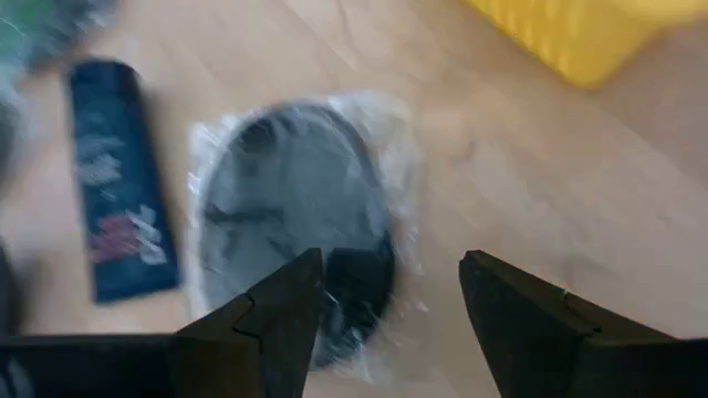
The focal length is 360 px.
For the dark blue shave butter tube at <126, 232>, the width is 3.2 centimetres.
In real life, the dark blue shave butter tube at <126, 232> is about 10.3 centimetres long.
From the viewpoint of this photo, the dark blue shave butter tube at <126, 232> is 14.6 centimetres away.
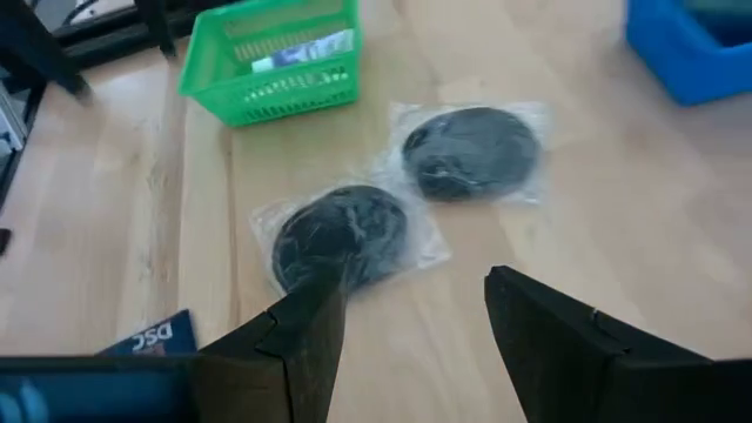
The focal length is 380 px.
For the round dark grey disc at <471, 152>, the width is 9.8 centimetres.
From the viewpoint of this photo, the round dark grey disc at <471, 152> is 27.5 centimetres away.
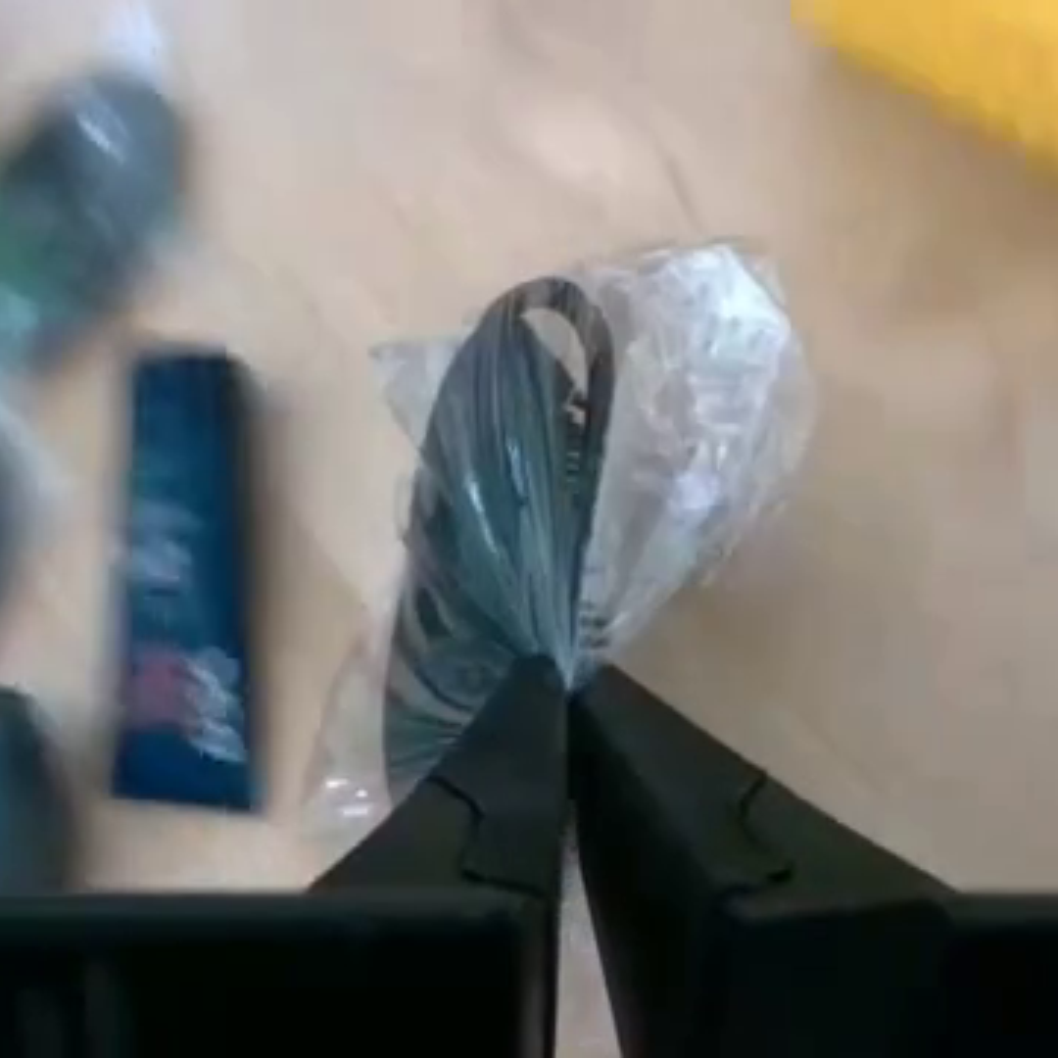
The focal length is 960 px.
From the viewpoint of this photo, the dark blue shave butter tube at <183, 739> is 20.6 centimetres away.
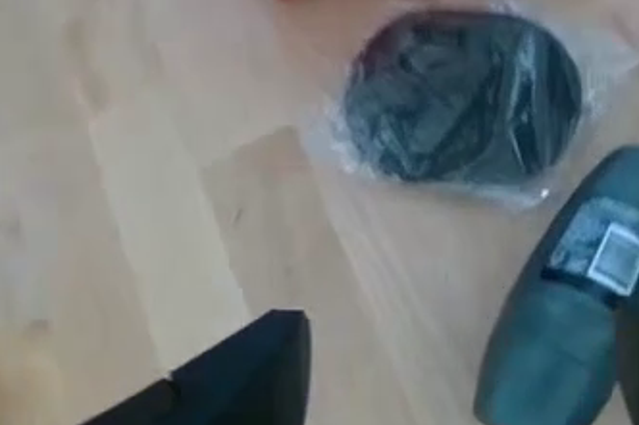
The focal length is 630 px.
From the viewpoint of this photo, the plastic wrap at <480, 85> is 24.5 centimetres away.
